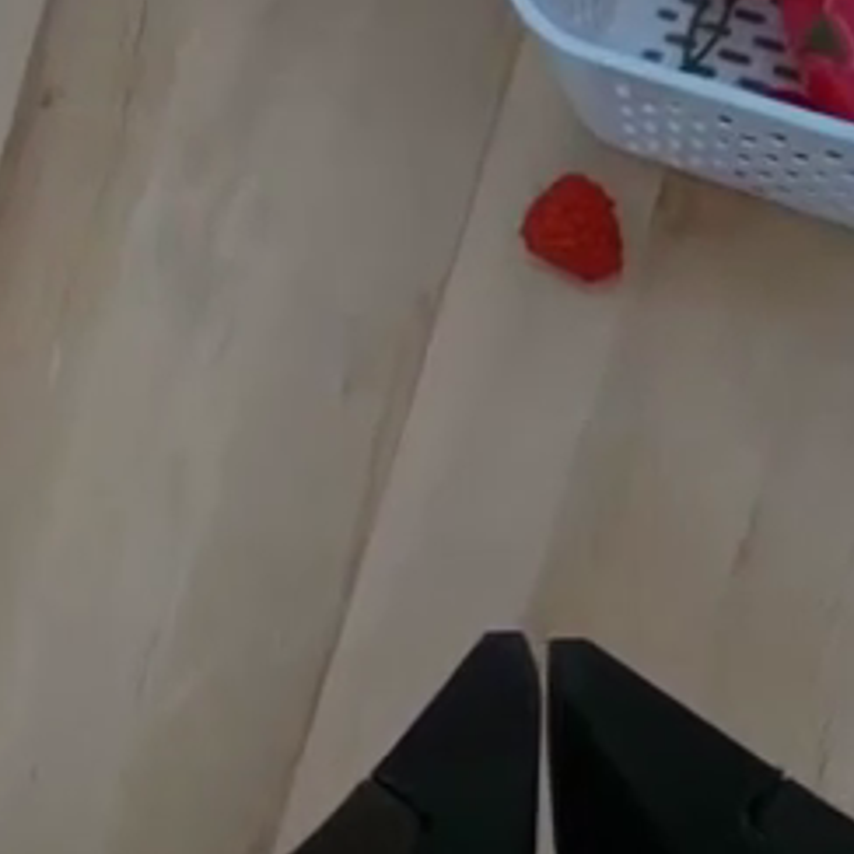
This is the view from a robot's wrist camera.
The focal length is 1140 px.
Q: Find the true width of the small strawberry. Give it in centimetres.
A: 2.6 centimetres
